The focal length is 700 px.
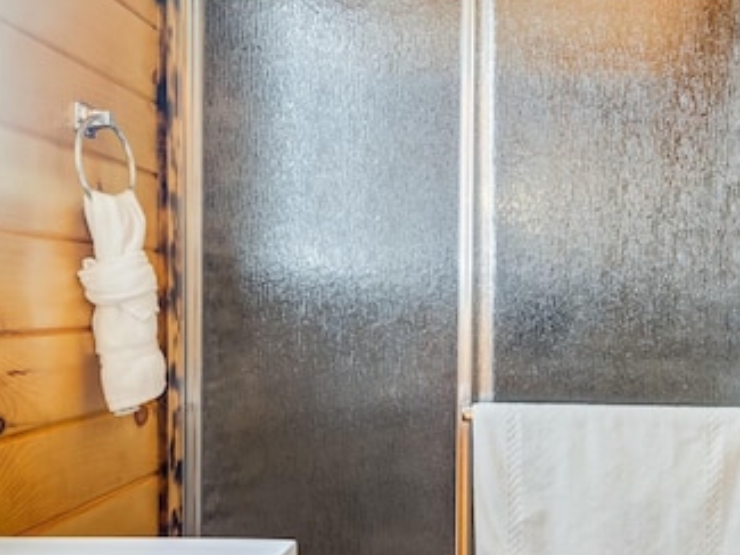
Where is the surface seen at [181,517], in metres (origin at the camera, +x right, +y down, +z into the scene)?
(-0.35, 0.47, 1.44)

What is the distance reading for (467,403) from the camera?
1.30 m

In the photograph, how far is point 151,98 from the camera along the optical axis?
4.72ft

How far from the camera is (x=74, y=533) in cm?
117

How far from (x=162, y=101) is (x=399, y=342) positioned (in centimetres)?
65

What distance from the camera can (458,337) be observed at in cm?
132

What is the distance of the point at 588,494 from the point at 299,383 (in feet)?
1.93

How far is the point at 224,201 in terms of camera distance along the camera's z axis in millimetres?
1451

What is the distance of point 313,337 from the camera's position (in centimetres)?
140

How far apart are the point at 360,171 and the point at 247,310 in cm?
35

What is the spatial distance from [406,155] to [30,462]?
2.60 feet

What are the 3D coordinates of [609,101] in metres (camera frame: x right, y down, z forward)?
(0.45, -0.33, 1.27)

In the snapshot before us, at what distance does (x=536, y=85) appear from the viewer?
1309 mm

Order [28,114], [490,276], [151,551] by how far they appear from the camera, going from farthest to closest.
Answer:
[490,276]
[28,114]
[151,551]

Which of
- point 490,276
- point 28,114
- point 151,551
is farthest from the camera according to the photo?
point 490,276

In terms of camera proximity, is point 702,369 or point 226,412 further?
point 226,412

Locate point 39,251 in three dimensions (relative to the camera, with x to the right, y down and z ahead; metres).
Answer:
(-0.47, -0.04, 1.13)

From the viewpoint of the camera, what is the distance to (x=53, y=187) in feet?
3.83

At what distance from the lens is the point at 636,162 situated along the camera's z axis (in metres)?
1.26

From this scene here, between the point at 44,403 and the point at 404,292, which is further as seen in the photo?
the point at 404,292

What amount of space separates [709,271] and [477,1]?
677 mm

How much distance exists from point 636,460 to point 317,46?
99 centimetres

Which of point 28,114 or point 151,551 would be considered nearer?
point 151,551
